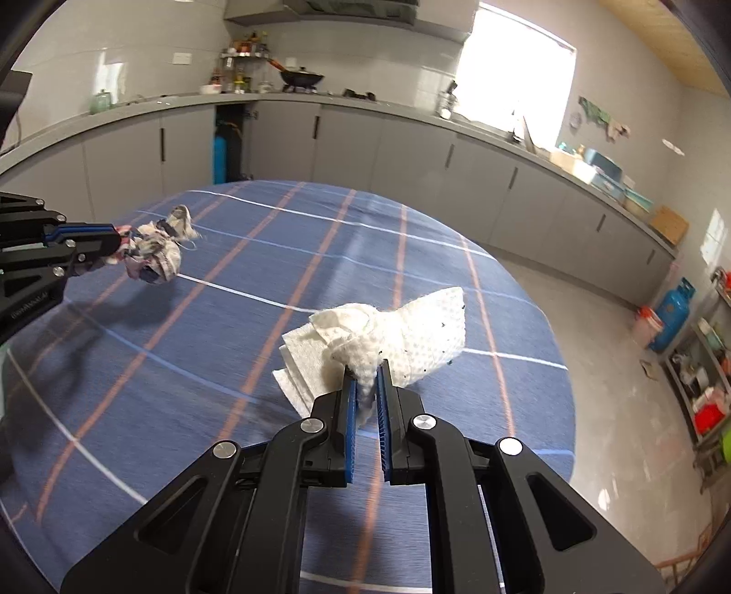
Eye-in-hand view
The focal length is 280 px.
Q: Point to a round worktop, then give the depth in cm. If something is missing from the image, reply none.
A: (x=457, y=279), 30.6 cm
